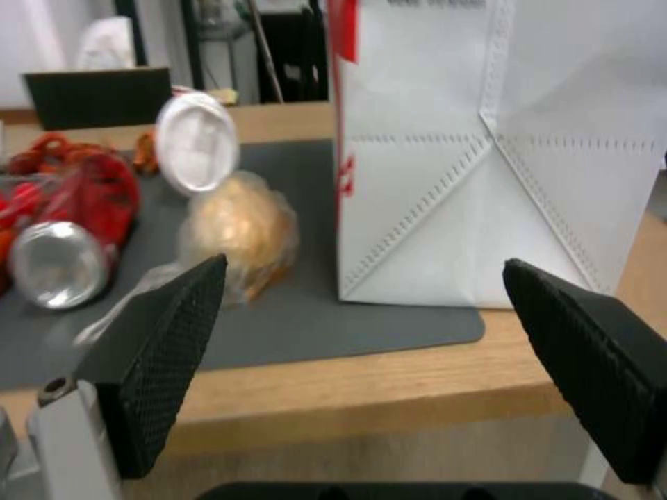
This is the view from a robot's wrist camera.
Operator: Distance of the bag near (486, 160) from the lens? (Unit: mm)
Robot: 217mm
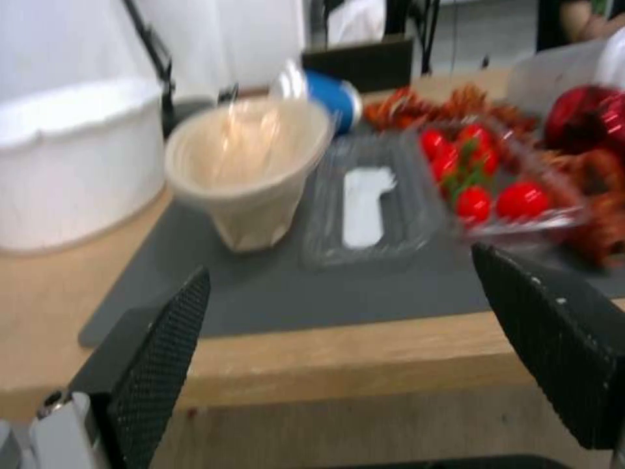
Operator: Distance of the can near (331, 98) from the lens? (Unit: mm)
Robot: 447mm
